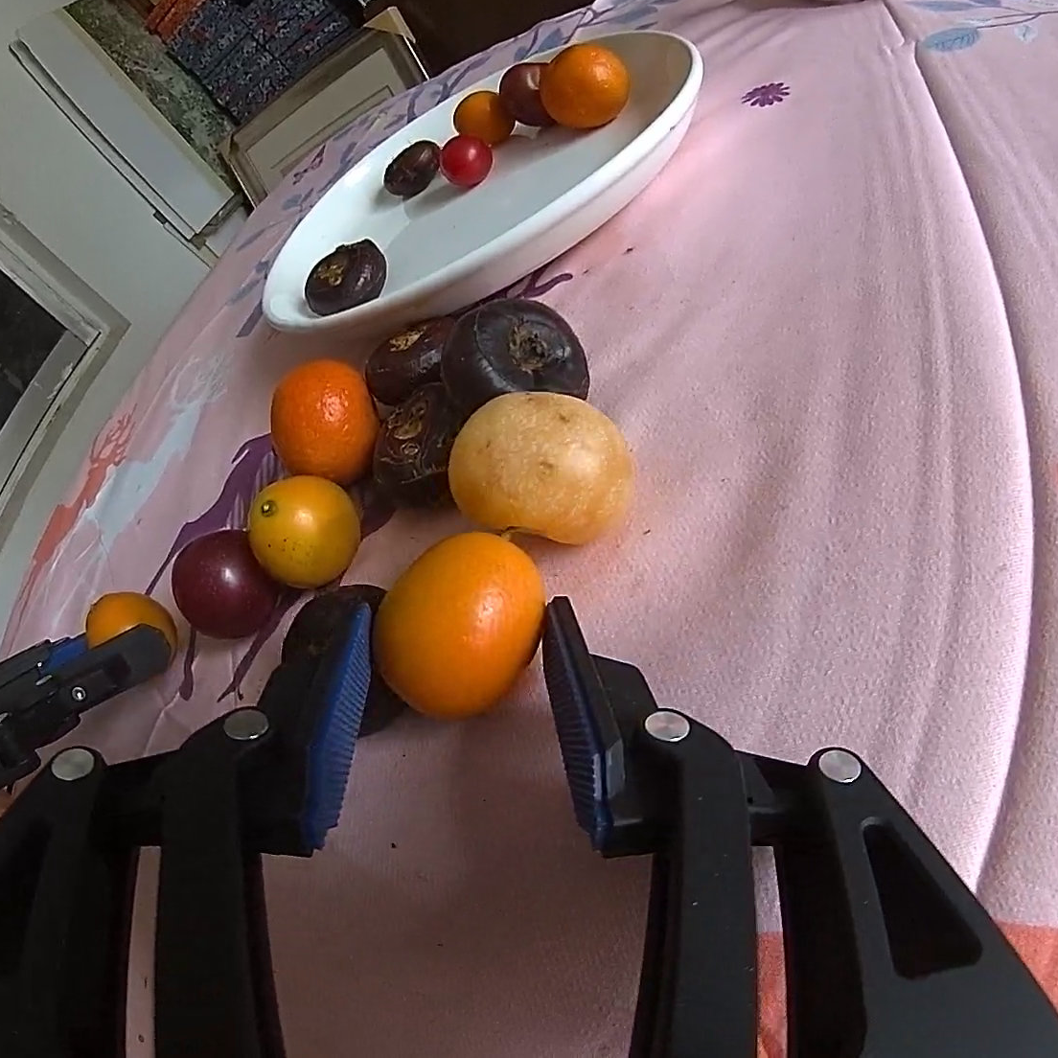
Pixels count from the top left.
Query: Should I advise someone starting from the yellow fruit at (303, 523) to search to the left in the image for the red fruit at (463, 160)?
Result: no
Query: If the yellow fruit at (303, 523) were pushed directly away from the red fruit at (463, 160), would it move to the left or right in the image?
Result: left
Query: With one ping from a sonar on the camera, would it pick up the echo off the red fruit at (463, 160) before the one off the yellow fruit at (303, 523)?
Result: no
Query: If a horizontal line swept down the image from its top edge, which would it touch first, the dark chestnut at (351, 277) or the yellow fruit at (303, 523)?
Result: the dark chestnut
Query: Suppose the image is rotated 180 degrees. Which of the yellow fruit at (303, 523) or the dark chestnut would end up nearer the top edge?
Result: the yellow fruit
